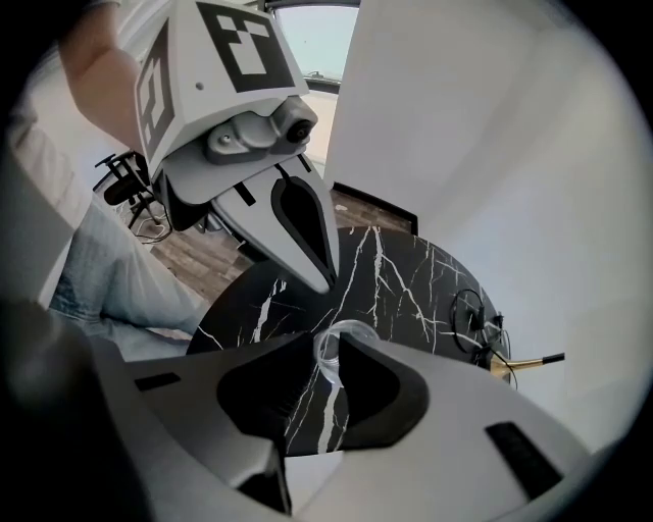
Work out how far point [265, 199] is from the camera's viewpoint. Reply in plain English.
From where the picture was taken, point [265, 199] is about 10 cm away.
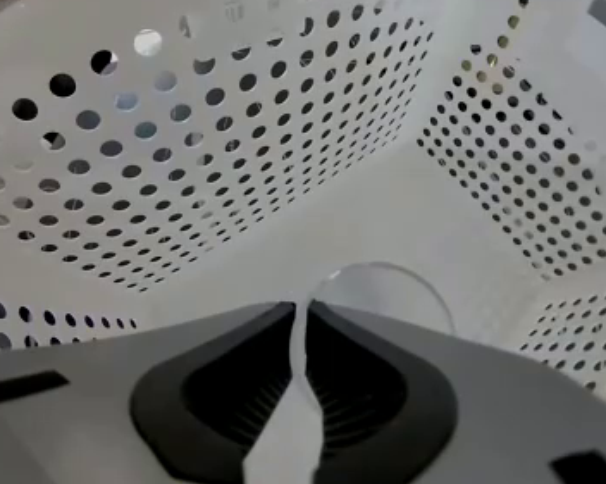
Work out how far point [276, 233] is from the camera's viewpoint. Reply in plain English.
From where the picture was taken, point [276, 233] is about 24 cm away.
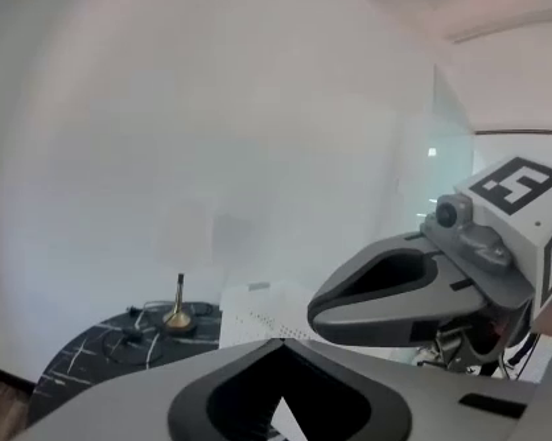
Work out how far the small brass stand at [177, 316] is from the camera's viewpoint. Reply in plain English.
From where the picture was taken, the small brass stand at [177, 316] is about 51 cm away.
